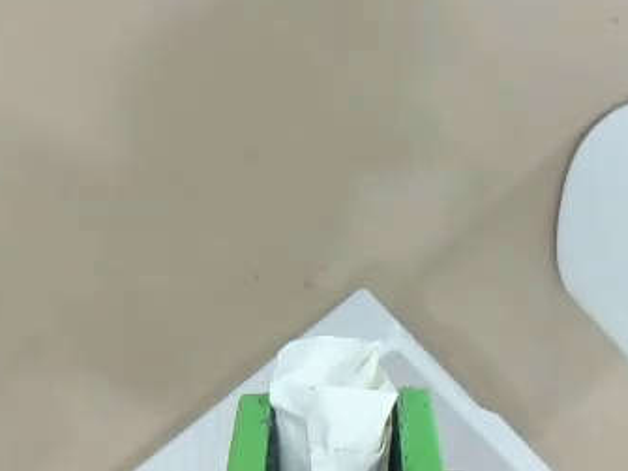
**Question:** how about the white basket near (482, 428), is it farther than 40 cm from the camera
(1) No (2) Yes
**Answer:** 1

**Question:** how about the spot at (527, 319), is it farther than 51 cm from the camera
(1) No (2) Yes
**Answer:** 1

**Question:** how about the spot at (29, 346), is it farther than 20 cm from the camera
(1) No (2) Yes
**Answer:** 2

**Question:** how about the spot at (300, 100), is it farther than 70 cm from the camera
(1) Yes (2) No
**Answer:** 2

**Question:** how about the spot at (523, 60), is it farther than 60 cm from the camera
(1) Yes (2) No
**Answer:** 2

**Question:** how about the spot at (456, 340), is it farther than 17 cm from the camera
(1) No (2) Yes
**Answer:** 2

